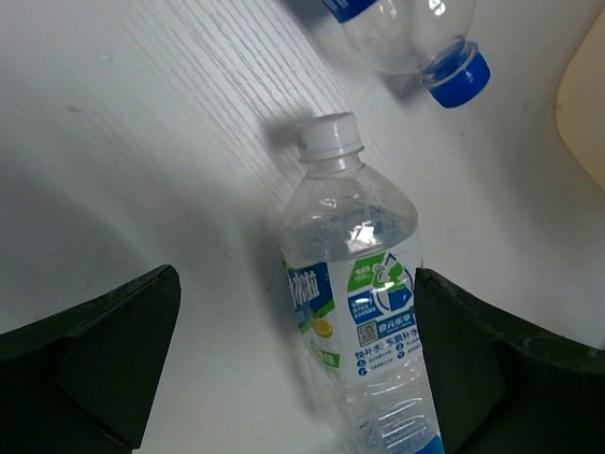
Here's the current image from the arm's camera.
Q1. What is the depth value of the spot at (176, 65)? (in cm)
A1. 20.1 centimeters.

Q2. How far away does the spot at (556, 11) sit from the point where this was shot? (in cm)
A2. 26.1 centimeters.

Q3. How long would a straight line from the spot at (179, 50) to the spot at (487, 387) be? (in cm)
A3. 18.9 centimeters.

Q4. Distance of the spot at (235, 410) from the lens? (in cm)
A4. 26.6 centimeters.

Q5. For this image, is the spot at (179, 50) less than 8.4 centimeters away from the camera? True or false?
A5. False.

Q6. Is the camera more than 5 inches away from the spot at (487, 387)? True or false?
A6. False.

